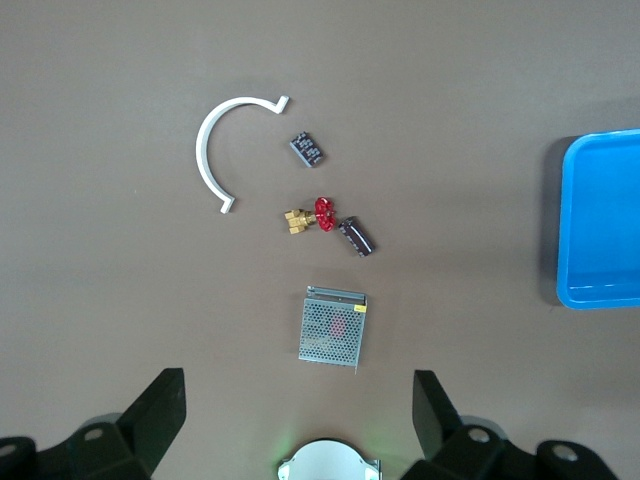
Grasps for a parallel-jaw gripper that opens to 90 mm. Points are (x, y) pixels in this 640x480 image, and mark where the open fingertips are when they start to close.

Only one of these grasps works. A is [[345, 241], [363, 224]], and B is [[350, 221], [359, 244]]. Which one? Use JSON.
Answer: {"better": "A", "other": "too_narrow"}

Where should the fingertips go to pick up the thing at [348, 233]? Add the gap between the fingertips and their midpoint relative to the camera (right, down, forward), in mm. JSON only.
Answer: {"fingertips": [[345, 243], [368, 227]], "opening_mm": 45, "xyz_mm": [53, -14, 616]}

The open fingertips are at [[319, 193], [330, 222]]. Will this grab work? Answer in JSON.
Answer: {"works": false, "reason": "finger_hits_object"}

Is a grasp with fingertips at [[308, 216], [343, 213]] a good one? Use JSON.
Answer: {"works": true}

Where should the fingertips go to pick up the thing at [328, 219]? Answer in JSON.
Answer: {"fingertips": [[311, 213], [339, 211]]}

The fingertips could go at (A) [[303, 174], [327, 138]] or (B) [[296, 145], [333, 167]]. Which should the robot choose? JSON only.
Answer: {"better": "A", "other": "finger_hits_object"}

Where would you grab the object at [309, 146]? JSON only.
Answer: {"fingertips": [[296, 160], [320, 138]]}

